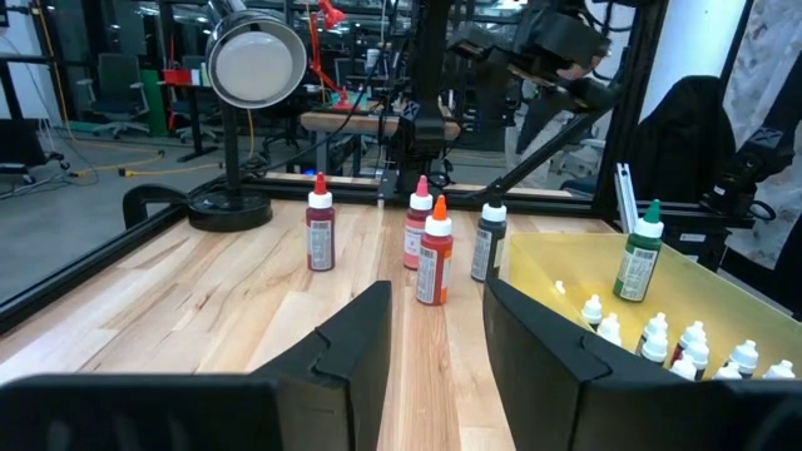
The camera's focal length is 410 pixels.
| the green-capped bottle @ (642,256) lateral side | right |
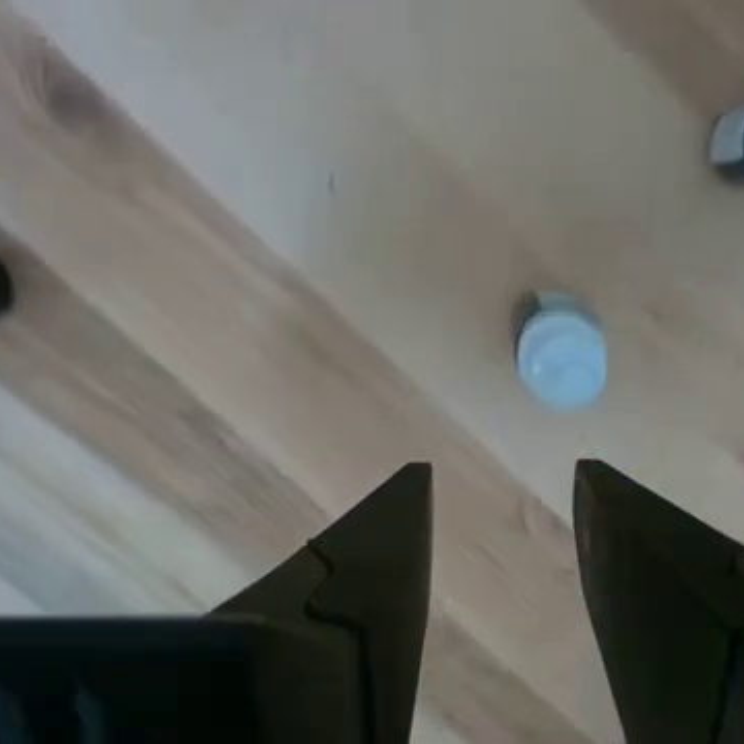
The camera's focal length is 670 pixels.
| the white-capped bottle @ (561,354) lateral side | right |
